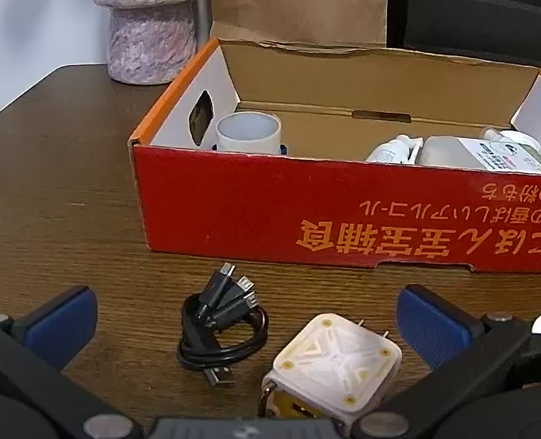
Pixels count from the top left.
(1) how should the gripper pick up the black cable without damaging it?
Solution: by the coil, not the connectors
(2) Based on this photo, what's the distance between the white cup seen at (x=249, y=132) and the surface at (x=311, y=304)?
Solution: 13.9 centimeters
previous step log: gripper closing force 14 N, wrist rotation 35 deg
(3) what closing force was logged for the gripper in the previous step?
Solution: The logged gripper closing force was 14 N.
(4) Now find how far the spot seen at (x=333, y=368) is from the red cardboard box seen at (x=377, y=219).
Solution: 9.7 centimeters
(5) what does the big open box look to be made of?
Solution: cardboard
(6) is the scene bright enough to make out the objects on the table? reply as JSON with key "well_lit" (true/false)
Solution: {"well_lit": true}
